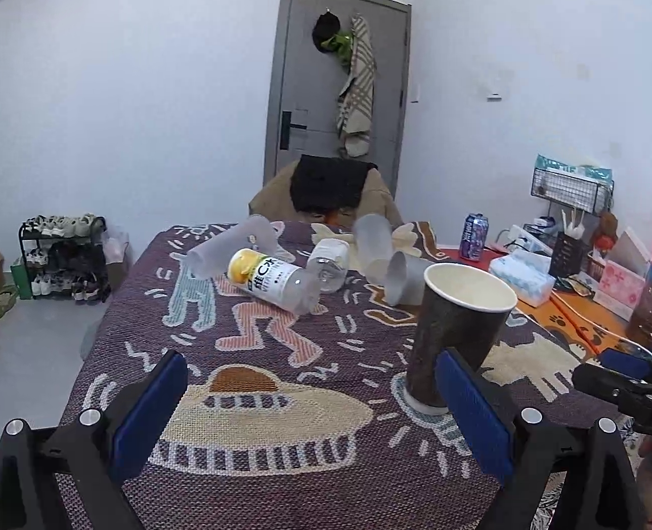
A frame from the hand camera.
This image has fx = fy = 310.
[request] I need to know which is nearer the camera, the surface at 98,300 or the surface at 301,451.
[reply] surface at 301,451
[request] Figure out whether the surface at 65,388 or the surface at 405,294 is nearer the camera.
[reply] surface at 405,294
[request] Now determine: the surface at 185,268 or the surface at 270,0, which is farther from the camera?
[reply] surface at 270,0
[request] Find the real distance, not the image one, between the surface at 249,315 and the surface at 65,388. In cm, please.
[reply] 126.4
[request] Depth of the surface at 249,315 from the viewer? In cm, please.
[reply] 41.0
